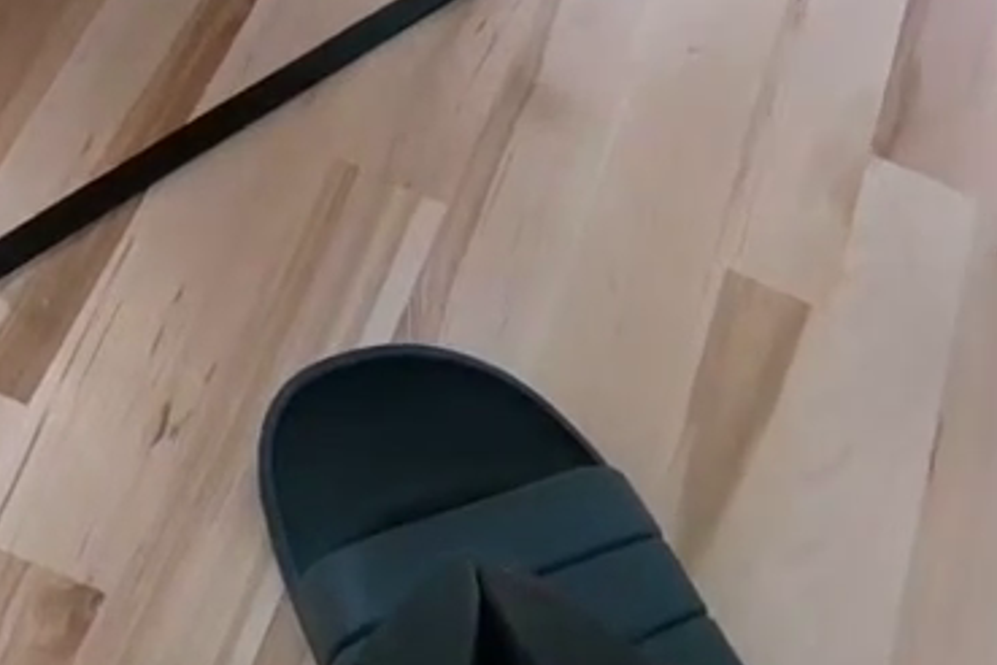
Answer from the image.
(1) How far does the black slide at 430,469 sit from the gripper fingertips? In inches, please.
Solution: 4.6 inches.
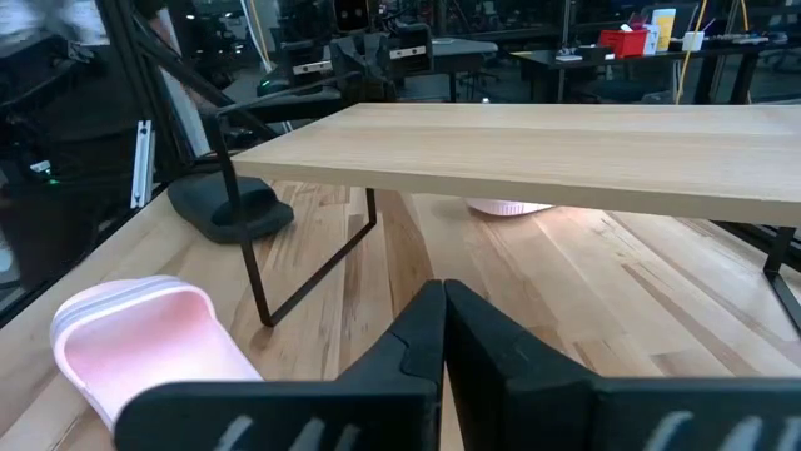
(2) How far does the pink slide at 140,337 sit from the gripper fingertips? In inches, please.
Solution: 11.2 inches.
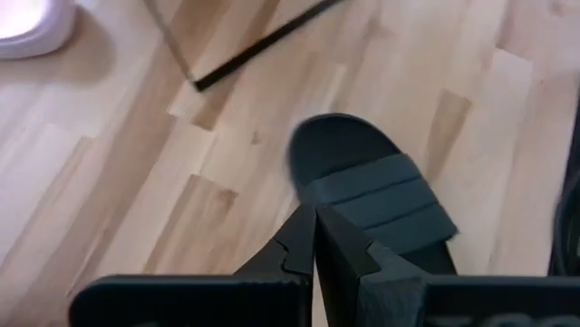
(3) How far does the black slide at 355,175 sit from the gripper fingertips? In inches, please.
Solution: 4.2 inches.
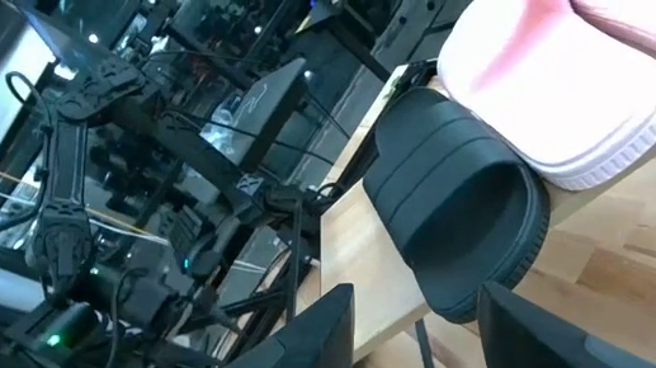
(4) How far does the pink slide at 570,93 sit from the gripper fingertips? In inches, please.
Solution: 7.2 inches.
